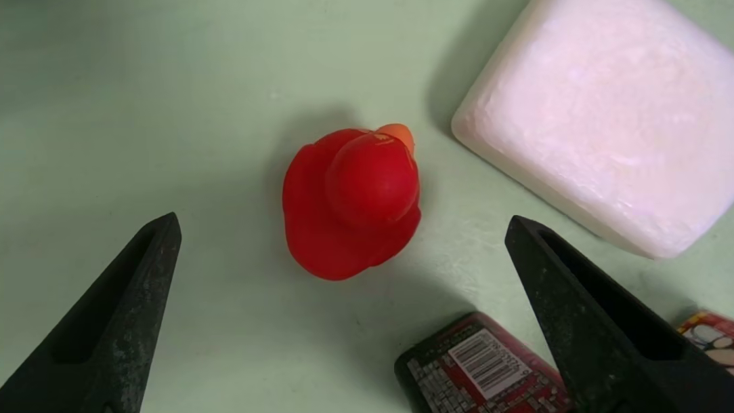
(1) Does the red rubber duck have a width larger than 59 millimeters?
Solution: nope
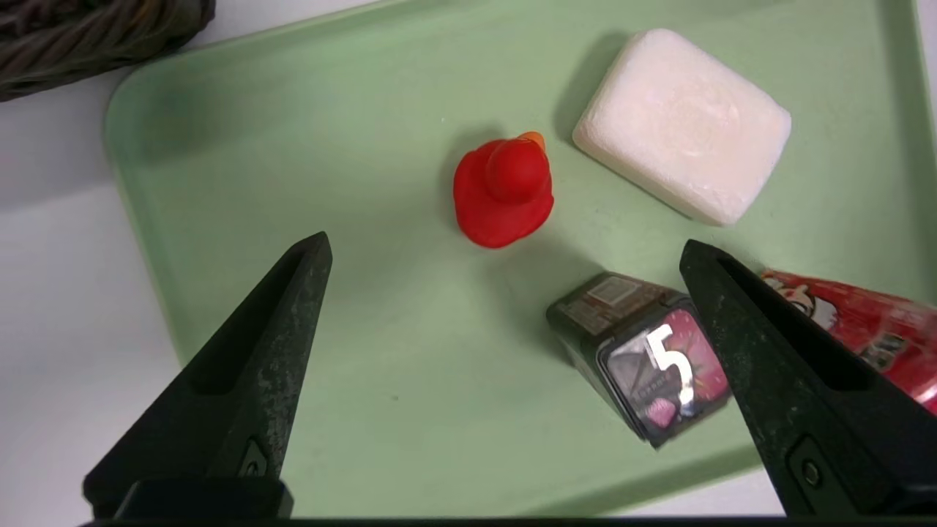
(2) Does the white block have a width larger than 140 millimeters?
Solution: nope
